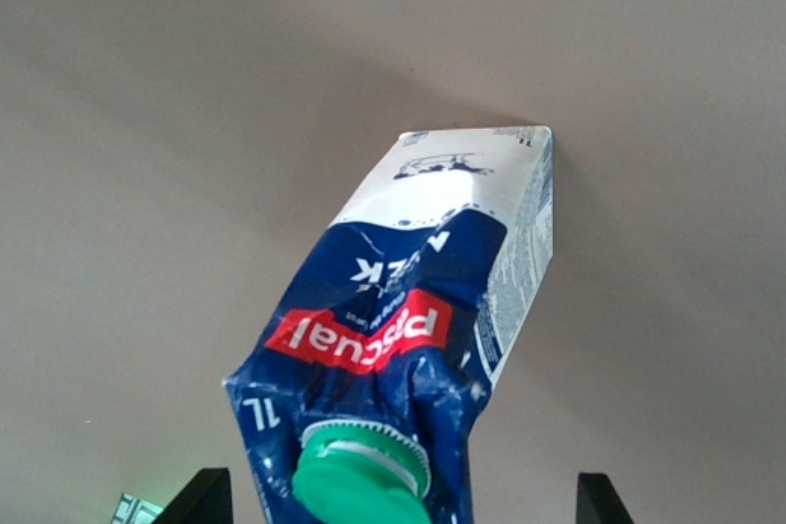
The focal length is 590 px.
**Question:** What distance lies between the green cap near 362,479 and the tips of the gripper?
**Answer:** 4.4 centimetres

